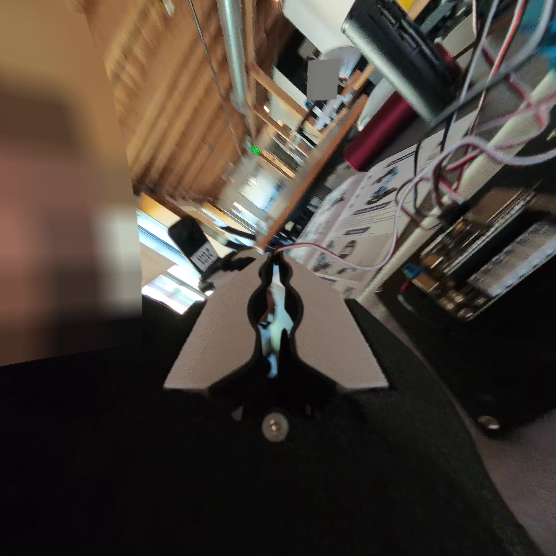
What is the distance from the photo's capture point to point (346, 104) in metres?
2.29

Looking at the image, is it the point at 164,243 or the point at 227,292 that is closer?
the point at 227,292

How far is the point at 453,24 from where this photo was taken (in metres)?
1.23

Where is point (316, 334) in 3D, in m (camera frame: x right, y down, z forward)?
(0.013, 0.019, 0.079)

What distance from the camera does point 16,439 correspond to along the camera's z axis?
178mm

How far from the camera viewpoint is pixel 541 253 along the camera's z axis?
9.7 cm

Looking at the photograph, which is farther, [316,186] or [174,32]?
[174,32]

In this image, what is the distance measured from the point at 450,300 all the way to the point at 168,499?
140 millimetres

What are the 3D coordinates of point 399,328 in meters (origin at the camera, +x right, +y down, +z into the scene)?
(0.092, 0.038, 0.176)

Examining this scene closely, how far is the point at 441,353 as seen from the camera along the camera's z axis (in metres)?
0.13

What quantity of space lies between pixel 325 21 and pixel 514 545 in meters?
7.30

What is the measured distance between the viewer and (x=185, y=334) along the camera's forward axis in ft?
0.26

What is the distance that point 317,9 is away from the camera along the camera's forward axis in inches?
186.82

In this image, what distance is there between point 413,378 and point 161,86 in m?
5.20

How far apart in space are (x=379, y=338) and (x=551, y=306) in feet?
0.30

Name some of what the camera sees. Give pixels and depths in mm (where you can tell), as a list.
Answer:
- control board (481,270): 114 mm
- servo wire (319,247)
- maroon cylinder (382,132): 431 mm

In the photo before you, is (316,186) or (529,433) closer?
(529,433)

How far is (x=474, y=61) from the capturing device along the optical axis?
0.663 feet
